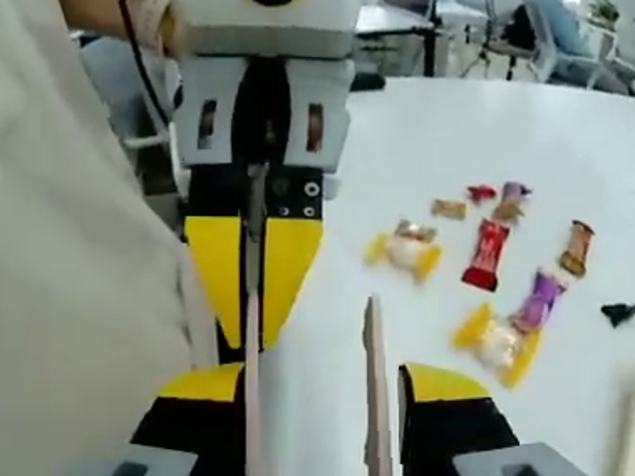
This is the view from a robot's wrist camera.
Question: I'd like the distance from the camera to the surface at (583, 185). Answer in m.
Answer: 0.432 m, roughly.

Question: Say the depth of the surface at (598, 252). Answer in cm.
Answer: Roughly 33.5 cm.

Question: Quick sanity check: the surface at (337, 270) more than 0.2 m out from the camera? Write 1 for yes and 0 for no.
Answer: 1

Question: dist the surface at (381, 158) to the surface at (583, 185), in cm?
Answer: Estimated: 32.9 cm.

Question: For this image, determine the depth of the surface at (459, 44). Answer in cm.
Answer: That's 321.2 cm.

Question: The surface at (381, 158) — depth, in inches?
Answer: Its depth is about 20.0 in.

